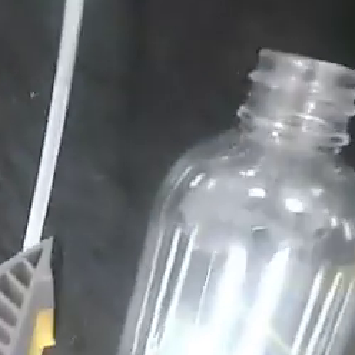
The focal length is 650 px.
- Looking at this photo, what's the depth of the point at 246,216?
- Along the camera's viewing axis, the point at 246,216 is 109 mm out.
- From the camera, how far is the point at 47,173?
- The camera depth at the point at 47,173 is 172 mm.
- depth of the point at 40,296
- The point at 40,296 lies at roughly 115 mm from the camera.
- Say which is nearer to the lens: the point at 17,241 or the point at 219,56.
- Comparing the point at 17,241 and the point at 219,56, the smaller distance from the camera belongs to the point at 219,56.
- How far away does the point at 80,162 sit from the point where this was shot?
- The distance from the camera to the point at 80,162 is 170 mm.
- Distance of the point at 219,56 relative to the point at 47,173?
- Between the point at 47,173 and the point at 219,56, the distance is 56 mm.
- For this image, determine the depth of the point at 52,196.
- The camera sees the point at 52,196 at a depth of 174 mm.
